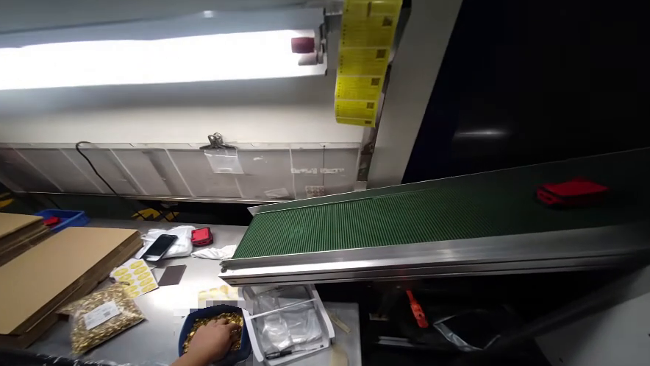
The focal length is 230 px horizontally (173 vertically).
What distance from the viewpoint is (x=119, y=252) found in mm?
777

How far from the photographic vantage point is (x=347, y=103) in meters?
0.538

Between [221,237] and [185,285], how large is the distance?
30.3cm

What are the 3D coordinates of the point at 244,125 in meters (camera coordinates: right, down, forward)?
(-0.255, -0.232, 0.752)

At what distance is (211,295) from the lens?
0.655m

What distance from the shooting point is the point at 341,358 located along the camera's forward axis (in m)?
0.476

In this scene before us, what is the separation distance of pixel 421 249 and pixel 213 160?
732mm

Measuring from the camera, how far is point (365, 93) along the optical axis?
1.700 feet

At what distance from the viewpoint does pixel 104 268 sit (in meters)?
0.712

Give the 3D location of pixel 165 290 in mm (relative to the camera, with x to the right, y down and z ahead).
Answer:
(-556, 489, 669)

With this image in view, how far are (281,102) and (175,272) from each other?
2.769 feet

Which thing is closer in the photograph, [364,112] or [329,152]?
[364,112]

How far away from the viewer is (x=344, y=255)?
0.476m

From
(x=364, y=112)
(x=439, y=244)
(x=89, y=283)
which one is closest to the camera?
(x=439, y=244)

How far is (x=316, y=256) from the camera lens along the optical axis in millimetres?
486

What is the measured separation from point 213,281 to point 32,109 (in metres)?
1.020

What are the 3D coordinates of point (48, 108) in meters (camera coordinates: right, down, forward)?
(-0.964, -0.343, 0.783)

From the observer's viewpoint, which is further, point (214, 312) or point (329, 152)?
point (329, 152)

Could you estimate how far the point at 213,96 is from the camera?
0.718 metres

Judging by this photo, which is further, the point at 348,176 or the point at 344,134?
the point at 348,176

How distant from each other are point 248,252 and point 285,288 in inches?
8.93

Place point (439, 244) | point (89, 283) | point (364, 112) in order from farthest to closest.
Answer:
point (89, 283) → point (364, 112) → point (439, 244)

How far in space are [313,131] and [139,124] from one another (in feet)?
1.966
